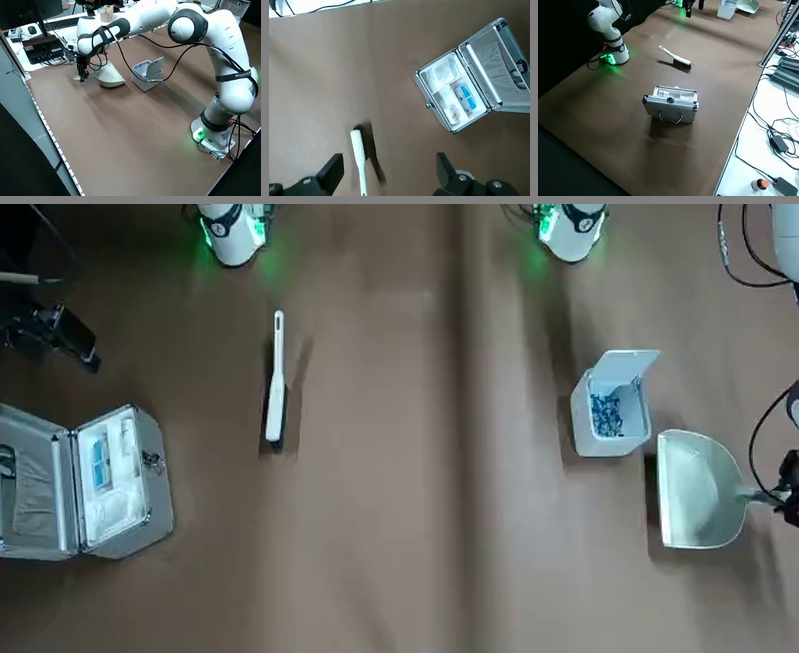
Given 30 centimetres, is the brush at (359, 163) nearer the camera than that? No.
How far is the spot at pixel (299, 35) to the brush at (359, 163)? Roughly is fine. Just about 55 centimetres.
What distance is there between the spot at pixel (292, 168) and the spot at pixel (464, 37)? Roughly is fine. About 89 centimetres apart.
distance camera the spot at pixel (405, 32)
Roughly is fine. Depth: 63 centimetres.
